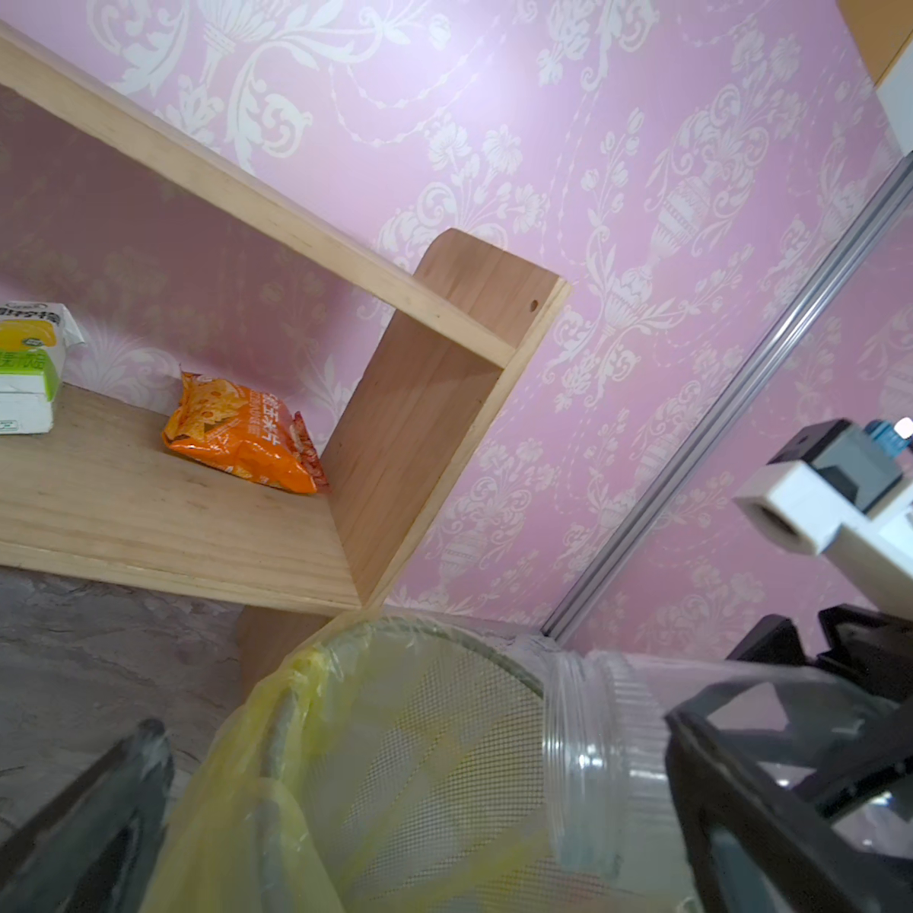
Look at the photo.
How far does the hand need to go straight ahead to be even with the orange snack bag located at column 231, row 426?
Something like 329 mm.
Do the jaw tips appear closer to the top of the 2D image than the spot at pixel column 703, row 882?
Yes.
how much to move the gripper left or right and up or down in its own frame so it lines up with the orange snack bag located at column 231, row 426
Move the gripper 159 mm left and 90 mm down.
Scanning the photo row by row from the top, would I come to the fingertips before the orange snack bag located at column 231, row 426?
No.
